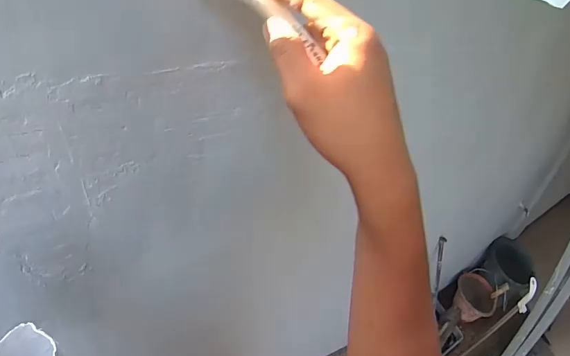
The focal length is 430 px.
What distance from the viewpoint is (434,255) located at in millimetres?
1398

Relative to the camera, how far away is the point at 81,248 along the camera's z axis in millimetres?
488

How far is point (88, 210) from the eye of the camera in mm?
458

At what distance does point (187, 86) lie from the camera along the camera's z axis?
0.431m

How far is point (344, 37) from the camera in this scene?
0.255 metres

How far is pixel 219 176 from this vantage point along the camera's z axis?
1.868 feet
